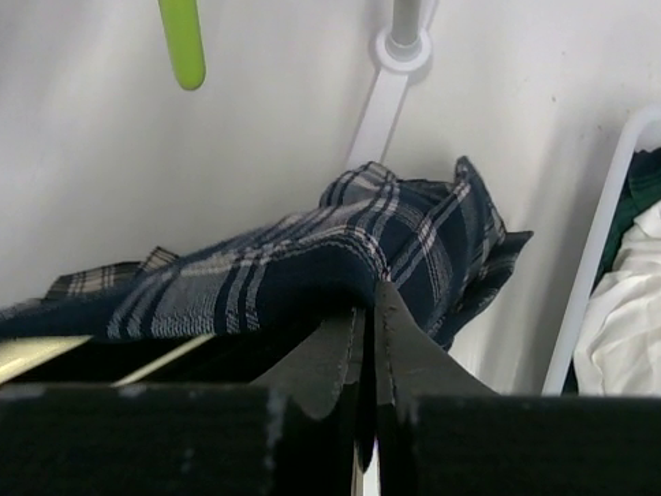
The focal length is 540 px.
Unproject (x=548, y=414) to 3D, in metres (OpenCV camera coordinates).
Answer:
(0.018, 0.013, 0.043)

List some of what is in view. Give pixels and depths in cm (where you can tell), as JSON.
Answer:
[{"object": "basket", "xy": [592, 260], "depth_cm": 36.0}, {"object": "skirt", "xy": [297, 256]}]

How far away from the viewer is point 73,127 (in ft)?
1.556

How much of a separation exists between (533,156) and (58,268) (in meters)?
0.396

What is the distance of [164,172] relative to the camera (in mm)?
462

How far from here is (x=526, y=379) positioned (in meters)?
0.429

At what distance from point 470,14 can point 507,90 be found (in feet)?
0.239

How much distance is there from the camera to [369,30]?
45.9 cm

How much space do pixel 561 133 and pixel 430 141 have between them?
0.358ft

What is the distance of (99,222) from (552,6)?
417 mm

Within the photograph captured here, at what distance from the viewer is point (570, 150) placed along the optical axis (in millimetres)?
441

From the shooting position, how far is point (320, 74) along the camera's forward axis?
0.459m

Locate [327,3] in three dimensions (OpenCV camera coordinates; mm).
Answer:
(-2, -208, 465)

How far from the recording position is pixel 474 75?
45.1cm

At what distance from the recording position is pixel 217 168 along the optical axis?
0.459 metres
